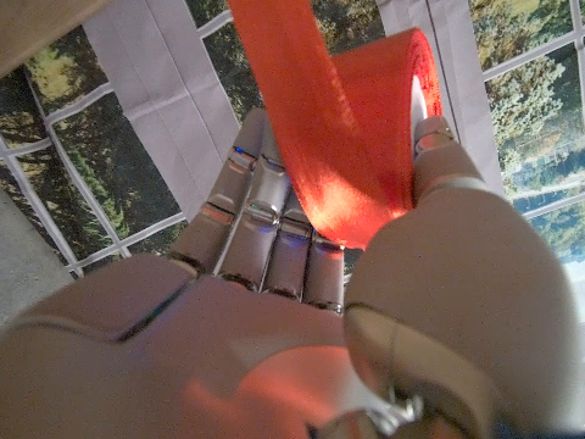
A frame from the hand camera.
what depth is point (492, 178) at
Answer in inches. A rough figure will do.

14 inches

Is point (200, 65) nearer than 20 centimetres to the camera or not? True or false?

false

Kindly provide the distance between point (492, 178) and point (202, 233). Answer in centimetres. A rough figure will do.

42 centimetres

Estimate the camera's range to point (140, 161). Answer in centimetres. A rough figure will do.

47 centimetres

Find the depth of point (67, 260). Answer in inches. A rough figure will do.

22 inches

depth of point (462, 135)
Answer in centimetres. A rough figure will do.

36 centimetres

